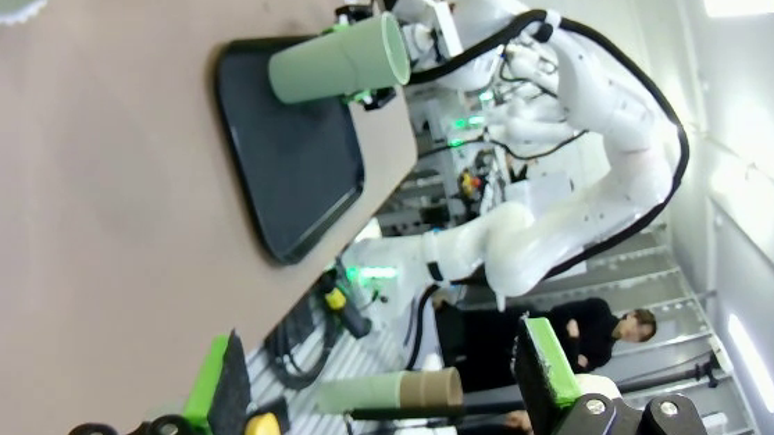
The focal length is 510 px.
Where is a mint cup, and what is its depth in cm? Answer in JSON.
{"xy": [359, 57], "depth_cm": 56.4}
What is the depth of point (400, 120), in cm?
113.5
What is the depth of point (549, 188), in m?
2.525
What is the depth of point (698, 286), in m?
3.665
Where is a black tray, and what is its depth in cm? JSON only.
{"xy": [296, 153], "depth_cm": 65.1}
